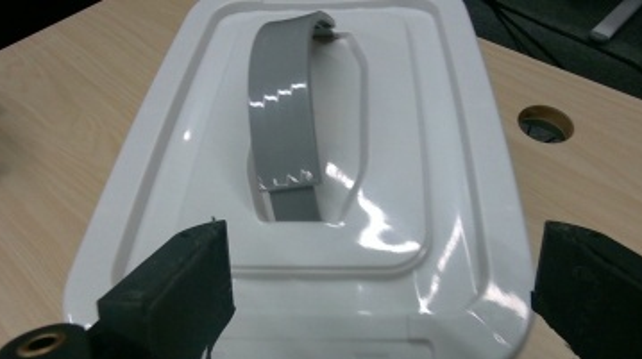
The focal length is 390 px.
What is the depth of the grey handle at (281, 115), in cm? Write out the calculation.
Physical size ≈ 2.7 cm
Opposite edges: (249, 113), (313, 117)
Size in the image = √((313 − 249)² + (117 − 113)²) = 64 px
Distance from the camera = focal length × physical size ÷ size in the image = 390 × 2.7 ÷ 64 = 16.5 cm
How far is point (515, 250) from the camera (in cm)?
14.4
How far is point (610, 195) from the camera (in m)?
0.309
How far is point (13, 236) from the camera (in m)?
0.313
